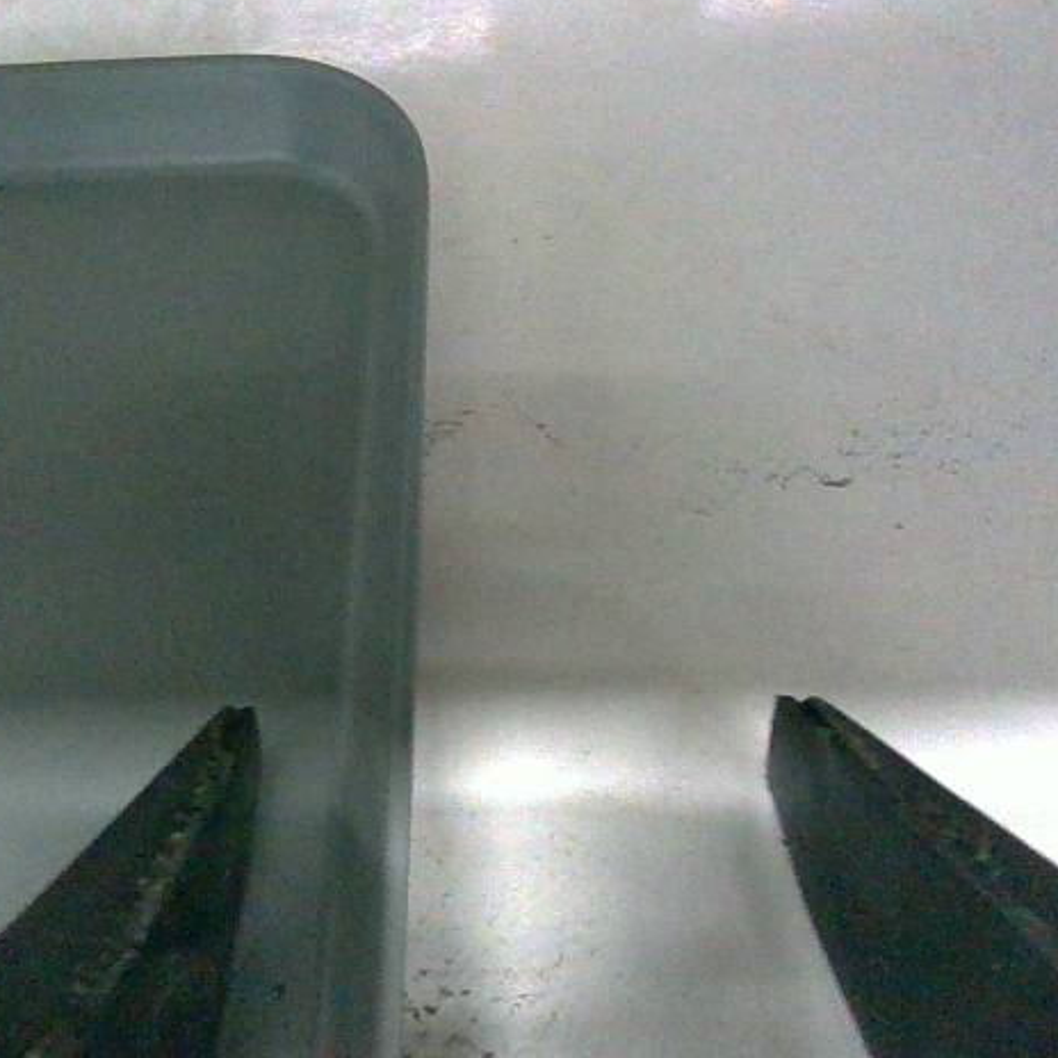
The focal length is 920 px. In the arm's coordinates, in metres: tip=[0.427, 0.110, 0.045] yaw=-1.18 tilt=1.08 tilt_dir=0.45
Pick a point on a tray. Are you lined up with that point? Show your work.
Tray: at (51, 345)
Where the gripper would land, going straight down: (509, 746)
Offset right in the picture ≈ -0.068 m
Offset up in the picture ≈ 0.063 m
Picture right, in the arm's axes = (cos(yaw), sin(yaw)) = (cos(-1.18), sin(-1.18)) = (0.381, -0.925)
Picture up, in the arm's axes = (-sin(yaw), cos(yaw)) = (0.925, 0.381)
Move = offset right × picture right + offset up × picture up = -0.068 × (0.381, -0.925) + 0.063 × (0.925, 0.381) = (0.032, 0.087) m
New position = tip + move = (0.427, 0.110) + (0.032, 0.087) = (0.459, 0.197) m
Distance to move = √(0.032² + 0.087²) = 0.093 m
Lined up (within 0.02 m)? 0.093 ≥ 0.02, so no
